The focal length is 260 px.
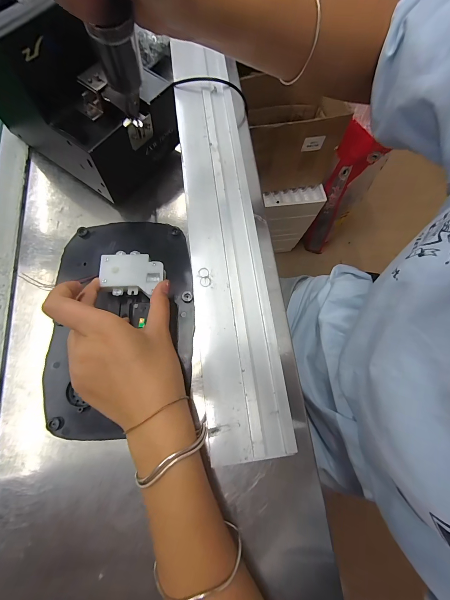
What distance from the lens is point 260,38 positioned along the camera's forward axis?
0.210 m

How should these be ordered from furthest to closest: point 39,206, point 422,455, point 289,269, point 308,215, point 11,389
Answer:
point 289,269 → point 308,215 → point 39,206 → point 11,389 → point 422,455

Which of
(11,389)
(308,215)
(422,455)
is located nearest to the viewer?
(422,455)

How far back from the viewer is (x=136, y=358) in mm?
188

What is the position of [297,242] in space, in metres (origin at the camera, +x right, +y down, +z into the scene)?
(0.307, -0.245, 1.101)

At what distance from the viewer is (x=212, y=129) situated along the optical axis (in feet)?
1.085

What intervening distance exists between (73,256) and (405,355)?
337mm

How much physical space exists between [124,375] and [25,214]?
0.263 meters

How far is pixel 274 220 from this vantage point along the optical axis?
913 mm

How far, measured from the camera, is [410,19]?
0.211 metres

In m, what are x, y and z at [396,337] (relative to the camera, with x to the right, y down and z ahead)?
(0.137, 0.030, 0.206)

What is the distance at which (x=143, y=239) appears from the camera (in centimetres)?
30.6

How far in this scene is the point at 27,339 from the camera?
266mm

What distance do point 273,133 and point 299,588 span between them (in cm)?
81.2

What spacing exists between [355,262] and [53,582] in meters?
1.301

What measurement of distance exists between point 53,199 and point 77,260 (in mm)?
93

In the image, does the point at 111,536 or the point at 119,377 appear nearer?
the point at 119,377

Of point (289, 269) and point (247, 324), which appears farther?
point (289, 269)

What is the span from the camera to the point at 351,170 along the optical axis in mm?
838

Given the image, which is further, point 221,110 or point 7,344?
point 221,110

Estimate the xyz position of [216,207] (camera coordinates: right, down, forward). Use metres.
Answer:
(-0.010, -0.107, 0.300)

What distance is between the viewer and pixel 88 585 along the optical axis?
207 mm

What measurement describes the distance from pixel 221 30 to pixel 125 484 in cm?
38.3
